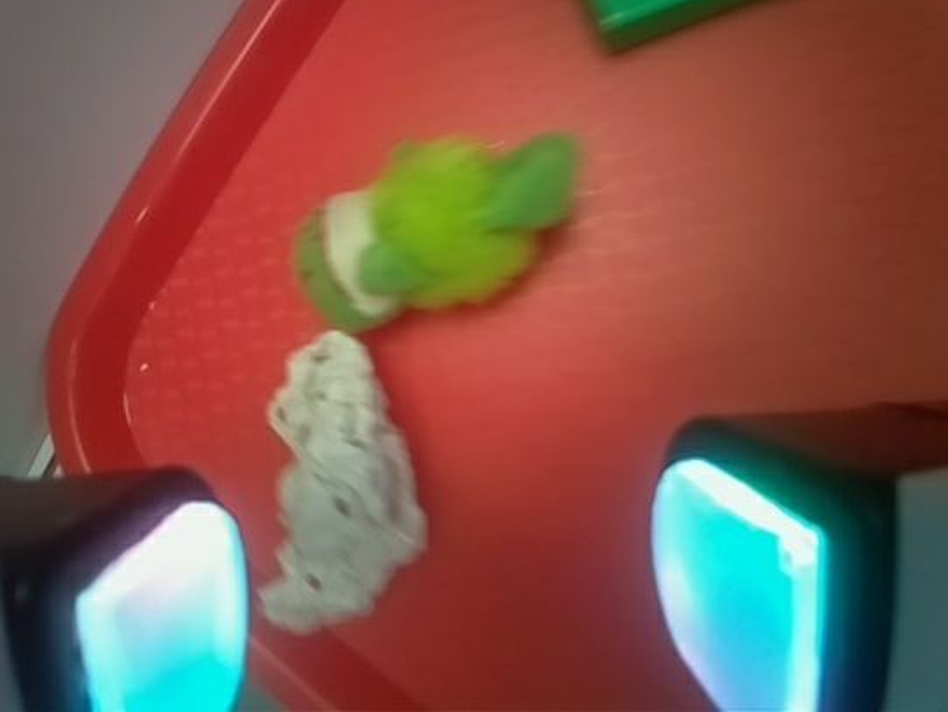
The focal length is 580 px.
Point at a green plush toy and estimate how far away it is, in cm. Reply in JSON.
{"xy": [438, 235], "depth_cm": 12.6}
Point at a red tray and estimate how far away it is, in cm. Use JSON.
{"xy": [800, 235], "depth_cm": 14.5}
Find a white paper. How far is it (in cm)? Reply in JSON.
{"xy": [354, 518], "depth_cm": 12.4}
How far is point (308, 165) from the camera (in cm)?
17.1
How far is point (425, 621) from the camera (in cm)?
15.6
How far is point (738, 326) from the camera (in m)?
0.146
